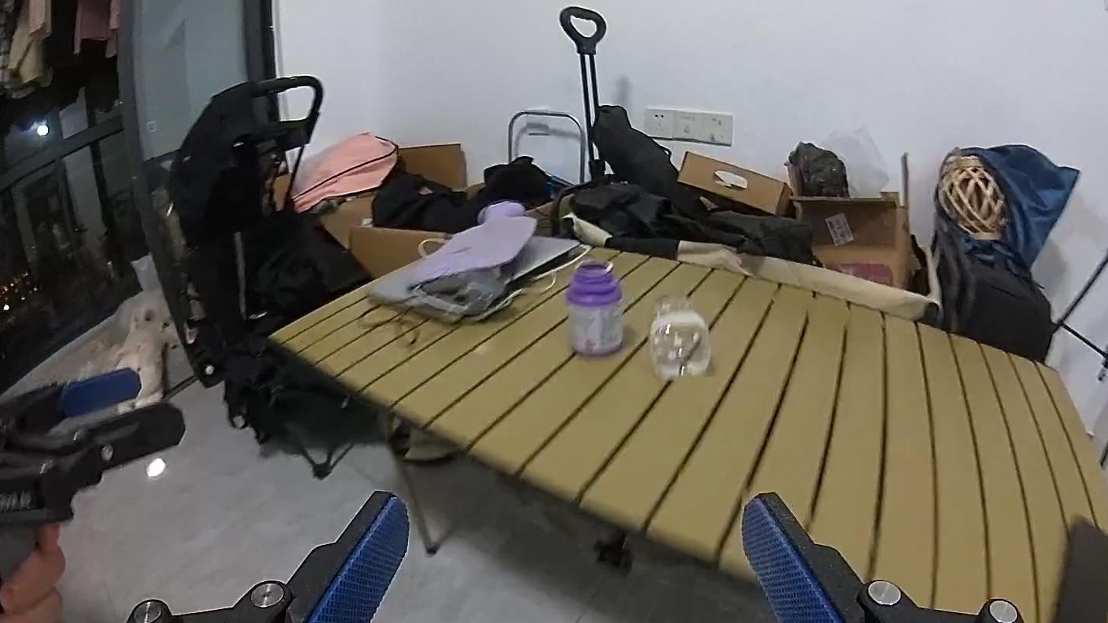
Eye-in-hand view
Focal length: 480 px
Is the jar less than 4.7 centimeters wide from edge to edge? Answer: Nope
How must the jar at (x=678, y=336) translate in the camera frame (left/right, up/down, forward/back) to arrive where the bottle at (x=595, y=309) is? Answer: Left 8.6 centimeters / up 3.0 centimeters / forward 2.1 centimeters
